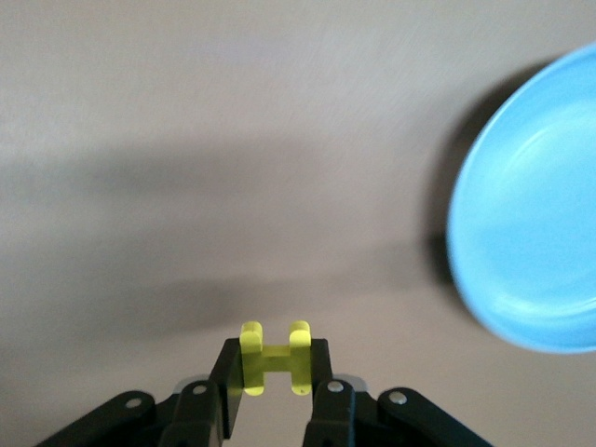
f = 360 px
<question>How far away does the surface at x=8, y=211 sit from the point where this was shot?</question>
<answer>Roughly 0.218 m.</answer>
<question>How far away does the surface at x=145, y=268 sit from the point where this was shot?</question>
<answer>Roughly 0.234 m.</answer>
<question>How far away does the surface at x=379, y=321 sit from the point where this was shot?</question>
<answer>Roughly 0.256 m.</answer>
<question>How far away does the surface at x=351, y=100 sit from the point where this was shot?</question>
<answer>Roughly 0.214 m.</answer>
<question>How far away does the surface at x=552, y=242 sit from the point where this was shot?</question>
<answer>Roughly 0.243 m.</answer>
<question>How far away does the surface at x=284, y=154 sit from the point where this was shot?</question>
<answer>Roughly 0.220 m.</answer>
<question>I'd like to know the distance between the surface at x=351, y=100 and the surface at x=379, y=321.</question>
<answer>Roughly 0.151 m.</answer>
